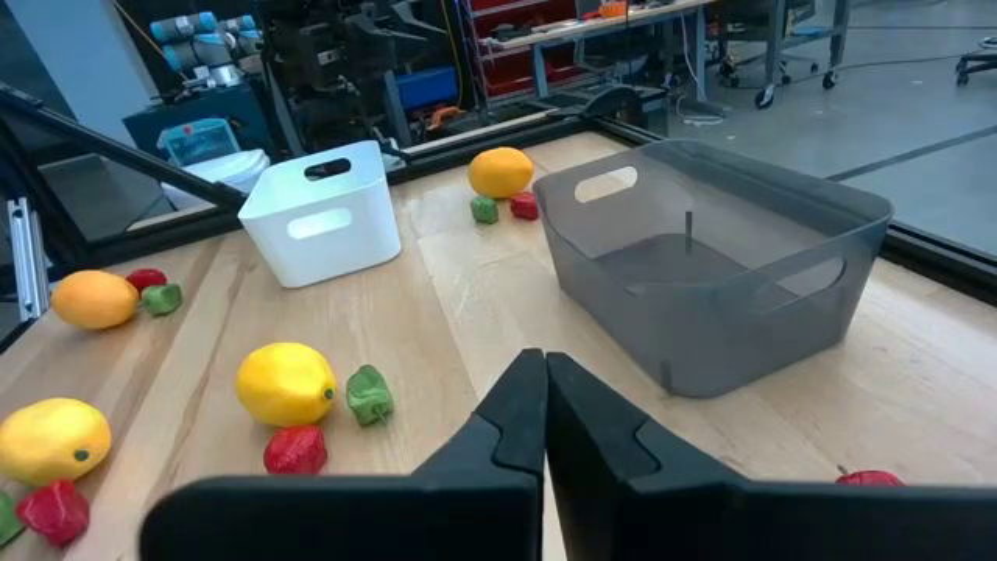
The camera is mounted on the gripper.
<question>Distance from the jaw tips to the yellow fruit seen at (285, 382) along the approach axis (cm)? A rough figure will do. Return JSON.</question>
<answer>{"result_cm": 16}</answer>
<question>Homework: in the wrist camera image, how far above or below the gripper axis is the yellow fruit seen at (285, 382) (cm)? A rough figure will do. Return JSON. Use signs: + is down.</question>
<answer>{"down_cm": 10}</answer>
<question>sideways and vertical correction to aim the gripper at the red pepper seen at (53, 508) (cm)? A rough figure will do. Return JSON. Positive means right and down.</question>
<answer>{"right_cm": -26, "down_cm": 16}</answer>
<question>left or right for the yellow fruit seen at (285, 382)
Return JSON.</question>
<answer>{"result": "left"}</answer>
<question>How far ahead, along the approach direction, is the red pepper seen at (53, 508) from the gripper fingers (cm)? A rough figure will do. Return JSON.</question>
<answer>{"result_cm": 12}</answer>
